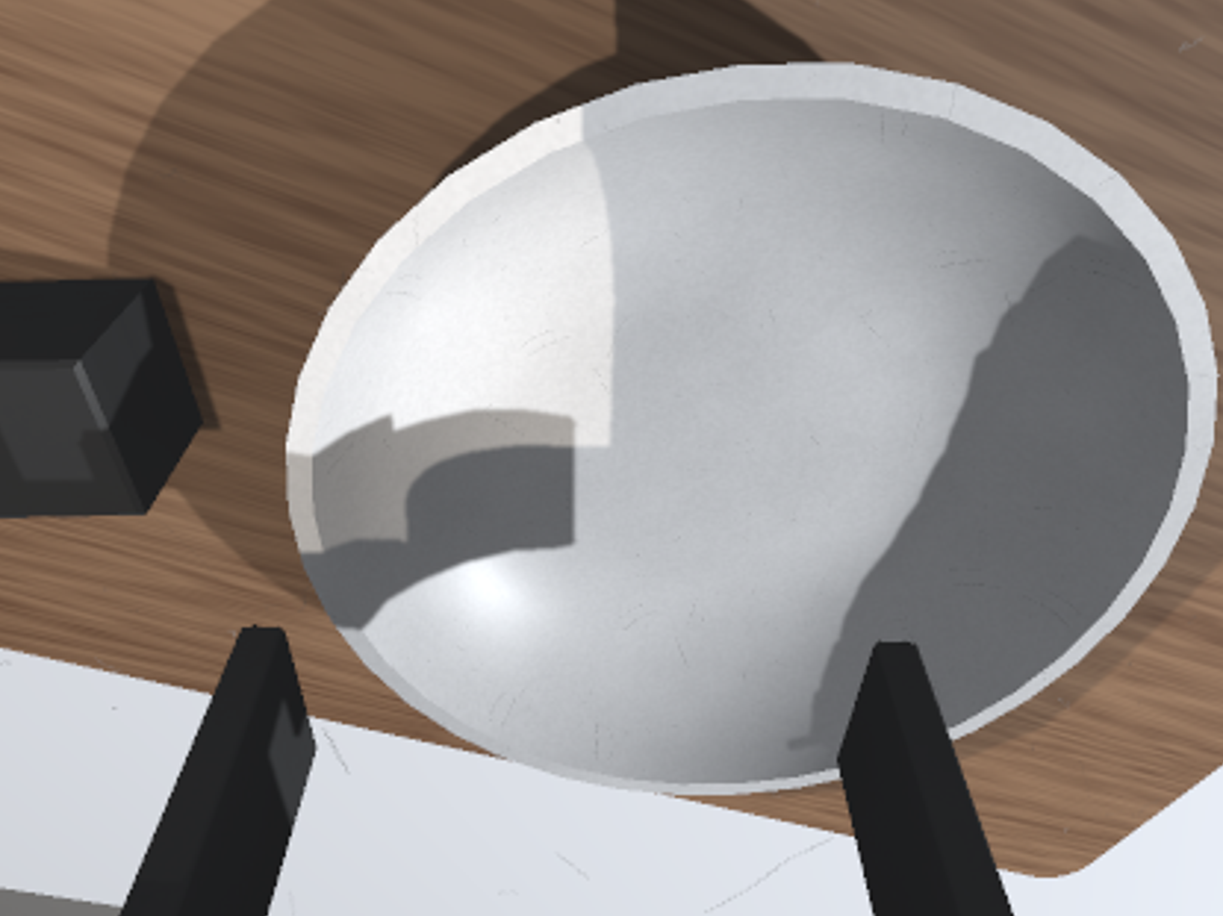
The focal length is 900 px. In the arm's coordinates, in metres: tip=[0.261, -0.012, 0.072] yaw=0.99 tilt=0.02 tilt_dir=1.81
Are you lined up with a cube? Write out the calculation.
Cube: at (51, 399)
Spot straight below the gripper: (581, 517)
Gap right in the picture ~ -0.061 m
Gap up in the picture ~ 0.032 m
Picture right, in the arm's axes = (cos(yaw), sin(yaw)) = (cos(0.99), sin(0.99)) = (0.549, 0.836)
Picture up, in the arm's axes = (-sin(yaw), cos(yaw)) = (-0.836, 0.549)
Move = gap right * picture right + gap up * picture up = -0.061 * (0.549, 0.836) + 0.032 * (-0.836, 0.549) = (-0.060, -0.033) m
Target = tip + move = (0.261, -0.012) + (-0.060, -0.033) = (0.201, -0.045) m
Length of the move = sqrt((-0.060)**2 + (-0.033)**2) = 0.068 m
Lined up (within 0.02 m)? 0.068 >= 0.02, so no
